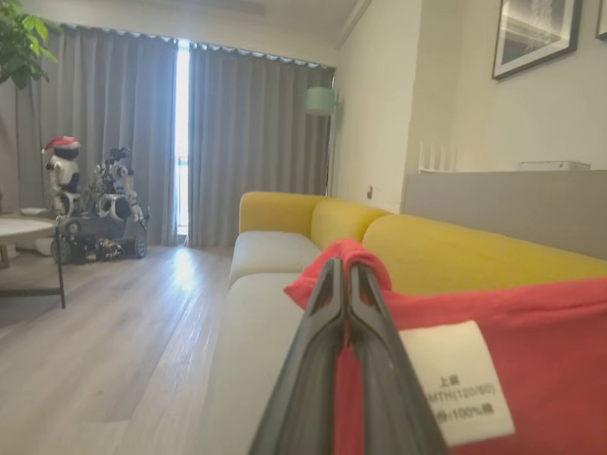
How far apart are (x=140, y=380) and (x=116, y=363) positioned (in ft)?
0.588

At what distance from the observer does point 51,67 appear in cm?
312.4

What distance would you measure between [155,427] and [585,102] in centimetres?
180.4

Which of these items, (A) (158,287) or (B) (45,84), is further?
(B) (45,84)

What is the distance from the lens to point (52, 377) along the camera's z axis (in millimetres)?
1204

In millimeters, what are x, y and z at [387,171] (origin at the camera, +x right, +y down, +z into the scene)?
(546, -364, 1967)

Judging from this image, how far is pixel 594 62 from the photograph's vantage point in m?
0.927

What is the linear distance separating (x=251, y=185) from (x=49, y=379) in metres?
2.592

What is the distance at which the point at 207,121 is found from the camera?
3.389 meters

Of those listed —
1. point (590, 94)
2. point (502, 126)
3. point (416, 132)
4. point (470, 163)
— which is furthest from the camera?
point (416, 132)

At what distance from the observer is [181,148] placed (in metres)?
3.422

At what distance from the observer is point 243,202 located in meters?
2.770

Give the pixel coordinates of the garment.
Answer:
[571,354]

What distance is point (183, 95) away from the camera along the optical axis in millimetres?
3341

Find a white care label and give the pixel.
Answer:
(456,378)

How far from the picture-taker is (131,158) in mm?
3221

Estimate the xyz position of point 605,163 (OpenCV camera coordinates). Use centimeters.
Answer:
(98.6, -21.4, 87.6)

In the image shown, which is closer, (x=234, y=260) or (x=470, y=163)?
(x=470, y=163)

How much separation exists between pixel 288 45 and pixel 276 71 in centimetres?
29.1
